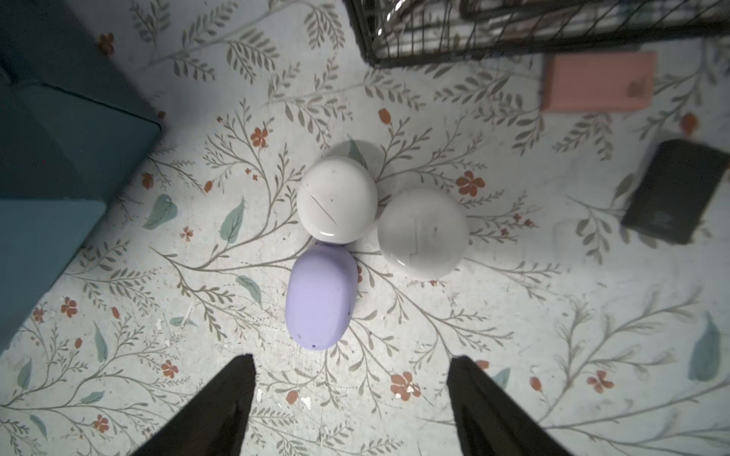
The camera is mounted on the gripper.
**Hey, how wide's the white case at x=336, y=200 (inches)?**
I'd say 1.9 inches.

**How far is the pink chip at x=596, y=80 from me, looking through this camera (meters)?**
The pink chip at x=596, y=80 sits about 0.128 meters away.

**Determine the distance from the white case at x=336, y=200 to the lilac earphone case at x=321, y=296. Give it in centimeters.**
Close to 5.1 centimeters.

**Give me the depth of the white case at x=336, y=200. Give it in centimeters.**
Roughly 14.6 centimeters.

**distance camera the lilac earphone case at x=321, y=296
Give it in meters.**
Estimated at 0.144 meters.

